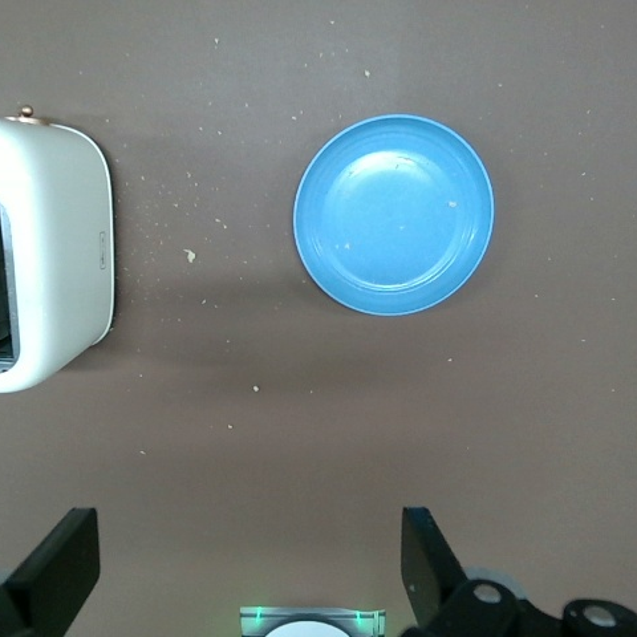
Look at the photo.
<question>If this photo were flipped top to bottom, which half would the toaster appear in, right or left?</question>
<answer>left</answer>
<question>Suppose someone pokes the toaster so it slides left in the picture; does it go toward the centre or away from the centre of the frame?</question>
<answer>away from the centre</answer>
